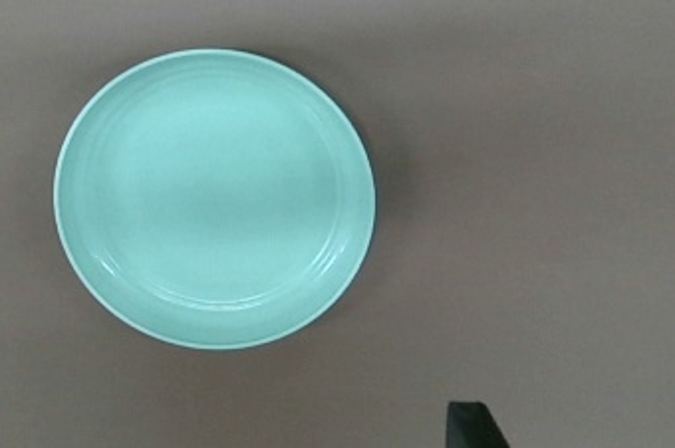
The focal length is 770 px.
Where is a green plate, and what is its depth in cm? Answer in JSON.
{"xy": [213, 185], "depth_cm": 49.0}
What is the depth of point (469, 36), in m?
0.47
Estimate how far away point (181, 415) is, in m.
0.54
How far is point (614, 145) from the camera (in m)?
0.49
